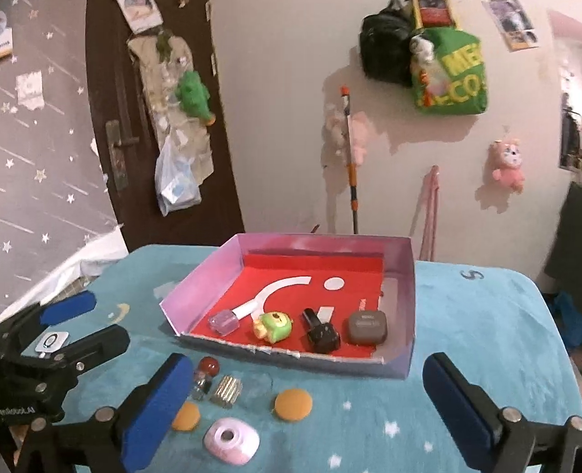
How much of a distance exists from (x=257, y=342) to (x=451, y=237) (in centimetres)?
125.8

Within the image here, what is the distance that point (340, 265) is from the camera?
0.460 metres

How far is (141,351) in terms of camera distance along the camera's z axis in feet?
1.157

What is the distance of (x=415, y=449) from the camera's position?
0.581ft

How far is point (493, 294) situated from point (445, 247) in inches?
41.56

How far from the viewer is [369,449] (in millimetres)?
190

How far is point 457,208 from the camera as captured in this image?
118.3cm

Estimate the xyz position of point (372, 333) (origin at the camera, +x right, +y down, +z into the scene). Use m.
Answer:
(0.096, 0.113, 0.305)

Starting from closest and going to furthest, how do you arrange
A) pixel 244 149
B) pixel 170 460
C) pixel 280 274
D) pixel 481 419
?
1. pixel 481 419
2. pixel 170 460
3. pixel 280 274
4. pixel 244 149

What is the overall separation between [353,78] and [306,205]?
27.93 inches

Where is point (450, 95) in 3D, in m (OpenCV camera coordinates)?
(0.603, -0.581, 0.865)

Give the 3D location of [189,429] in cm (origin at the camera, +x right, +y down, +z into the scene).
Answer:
(-10.8, 19.0, 22.0)

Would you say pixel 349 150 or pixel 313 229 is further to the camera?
pixel 313 229

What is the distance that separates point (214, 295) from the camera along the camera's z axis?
446 mm

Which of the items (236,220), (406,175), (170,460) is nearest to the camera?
(170,460)

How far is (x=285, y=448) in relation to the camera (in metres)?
0.205

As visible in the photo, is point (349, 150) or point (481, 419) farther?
point (349, 150)

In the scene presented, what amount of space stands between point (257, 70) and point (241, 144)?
1.379 feet

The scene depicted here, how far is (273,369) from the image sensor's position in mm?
299

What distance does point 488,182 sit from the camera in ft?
3.504

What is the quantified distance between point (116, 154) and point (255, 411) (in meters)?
0.972

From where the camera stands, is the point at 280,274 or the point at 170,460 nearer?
the point at 170,460

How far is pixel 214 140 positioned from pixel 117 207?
68.3 cm
